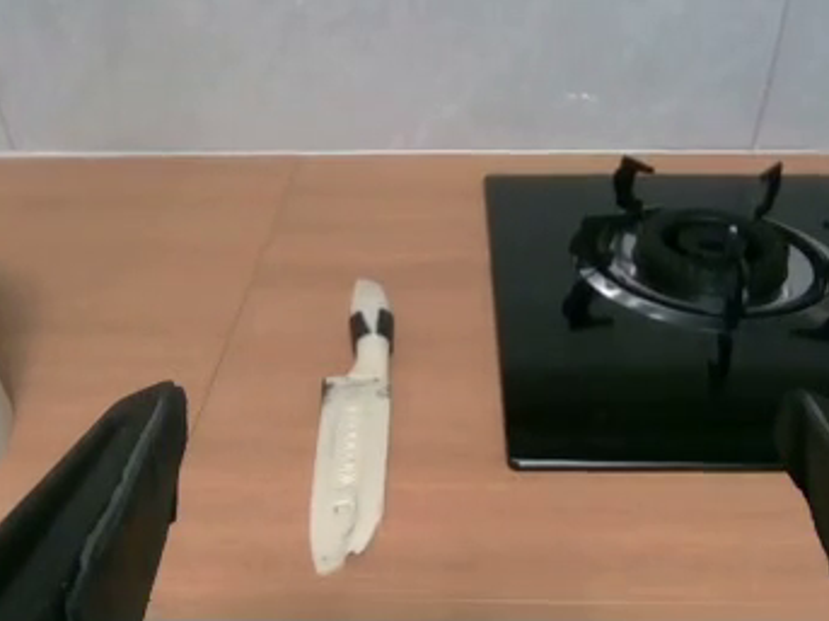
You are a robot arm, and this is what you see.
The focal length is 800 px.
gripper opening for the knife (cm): 3.9
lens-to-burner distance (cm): 58.6
